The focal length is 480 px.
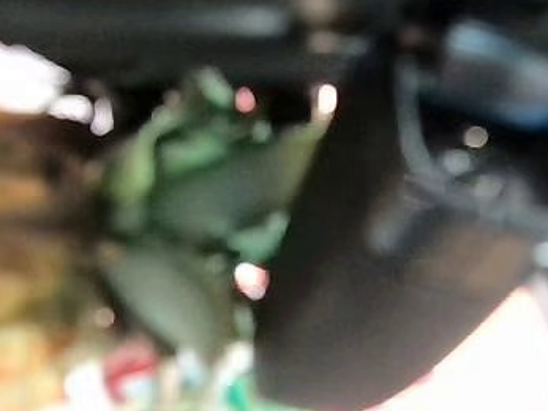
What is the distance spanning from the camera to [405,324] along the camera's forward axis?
0.226 feet

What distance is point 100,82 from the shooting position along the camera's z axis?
10.6cm

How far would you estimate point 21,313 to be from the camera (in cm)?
9.1

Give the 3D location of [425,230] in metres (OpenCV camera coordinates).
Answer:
(0.017, 0.003, 0.055)

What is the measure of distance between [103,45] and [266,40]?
0.02 m

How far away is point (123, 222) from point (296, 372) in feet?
0.16

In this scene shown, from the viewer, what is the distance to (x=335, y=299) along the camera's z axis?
6.9 cm

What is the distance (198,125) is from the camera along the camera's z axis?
0.10 m

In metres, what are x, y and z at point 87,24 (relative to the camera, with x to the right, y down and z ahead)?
(-0.025, -0.024, 0.066)

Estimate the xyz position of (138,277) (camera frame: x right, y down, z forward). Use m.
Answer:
(-0.028, 0.015, 0.098)

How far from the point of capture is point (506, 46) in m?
0.06

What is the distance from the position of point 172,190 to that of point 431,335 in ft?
0.19

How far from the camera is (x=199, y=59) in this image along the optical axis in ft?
0.23

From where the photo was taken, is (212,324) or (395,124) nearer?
(395,124)

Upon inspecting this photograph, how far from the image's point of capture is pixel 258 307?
0.09m

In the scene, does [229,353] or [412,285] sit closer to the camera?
[412,285]

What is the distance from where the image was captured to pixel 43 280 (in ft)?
0.32

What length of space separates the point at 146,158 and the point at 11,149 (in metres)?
0.03

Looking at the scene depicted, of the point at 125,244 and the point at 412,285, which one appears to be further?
the point at 125,244

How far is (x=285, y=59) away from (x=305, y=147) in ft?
0.10
